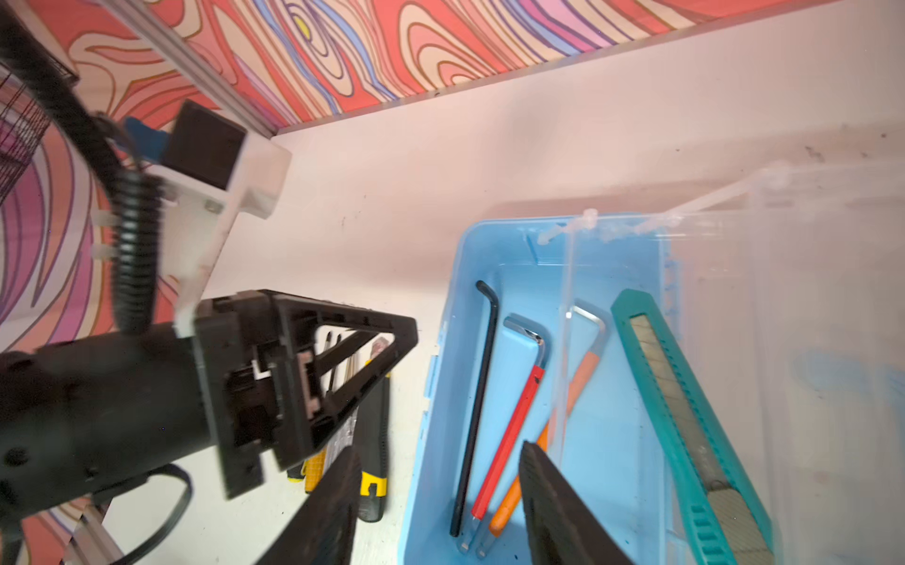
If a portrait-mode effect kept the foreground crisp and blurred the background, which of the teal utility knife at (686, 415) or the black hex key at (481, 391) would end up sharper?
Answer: The teal utility knife
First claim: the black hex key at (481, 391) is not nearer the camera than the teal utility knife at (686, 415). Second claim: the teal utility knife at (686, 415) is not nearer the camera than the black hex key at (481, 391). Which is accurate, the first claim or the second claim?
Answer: The first claim
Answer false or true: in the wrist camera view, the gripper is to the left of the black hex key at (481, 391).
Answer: True
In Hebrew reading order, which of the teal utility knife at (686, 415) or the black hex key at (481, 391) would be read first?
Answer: The teal utility knife
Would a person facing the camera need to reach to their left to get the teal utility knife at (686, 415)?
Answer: Yes
